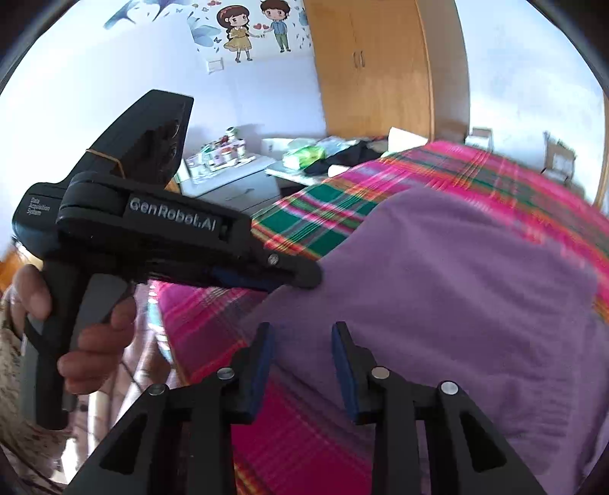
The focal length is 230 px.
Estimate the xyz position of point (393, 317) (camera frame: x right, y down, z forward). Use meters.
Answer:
(0.050, 0.028, 0.120)

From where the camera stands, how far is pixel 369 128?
1125 millimetres

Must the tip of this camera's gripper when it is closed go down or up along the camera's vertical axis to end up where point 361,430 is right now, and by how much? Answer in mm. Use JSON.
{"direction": "down", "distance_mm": 44}

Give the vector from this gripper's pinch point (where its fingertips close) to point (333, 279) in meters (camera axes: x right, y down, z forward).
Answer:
(0.019, -0.029, 0.014)

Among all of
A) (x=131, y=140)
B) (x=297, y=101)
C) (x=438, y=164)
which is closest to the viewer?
(x=131, y=140)

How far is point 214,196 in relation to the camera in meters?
0.86

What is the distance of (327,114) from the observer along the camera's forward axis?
52.85 inches

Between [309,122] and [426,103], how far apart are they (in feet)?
2.76

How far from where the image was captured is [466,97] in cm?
84.1

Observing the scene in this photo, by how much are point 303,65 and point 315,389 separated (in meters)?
1.70

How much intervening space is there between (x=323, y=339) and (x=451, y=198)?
6.72 inches

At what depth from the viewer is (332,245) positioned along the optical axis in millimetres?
211

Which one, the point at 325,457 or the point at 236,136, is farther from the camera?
the point at 236,136

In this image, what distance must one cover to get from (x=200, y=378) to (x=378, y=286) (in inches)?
5.05

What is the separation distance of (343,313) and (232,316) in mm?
86

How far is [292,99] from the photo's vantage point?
122.4cm

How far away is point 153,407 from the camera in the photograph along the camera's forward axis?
0.172 ft

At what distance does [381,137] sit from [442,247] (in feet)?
3.77

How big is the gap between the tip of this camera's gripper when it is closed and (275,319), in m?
0.02

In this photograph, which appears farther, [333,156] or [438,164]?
[333,156]

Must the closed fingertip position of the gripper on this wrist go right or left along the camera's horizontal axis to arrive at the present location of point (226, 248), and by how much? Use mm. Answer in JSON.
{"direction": "left", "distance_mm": 27}

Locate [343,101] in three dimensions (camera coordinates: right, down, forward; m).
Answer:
(0.256, -1.010, 1.159)

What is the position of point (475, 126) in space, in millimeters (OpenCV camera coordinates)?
(1091, -879, 965)

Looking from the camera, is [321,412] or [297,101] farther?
[297,101]

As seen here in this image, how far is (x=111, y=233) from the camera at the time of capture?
60 millimetres

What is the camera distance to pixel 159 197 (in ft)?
0.21

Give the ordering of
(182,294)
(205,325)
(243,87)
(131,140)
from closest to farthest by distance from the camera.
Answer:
1. (131,140)
2. (205,325)
3. (182,294)
4. (243,87)
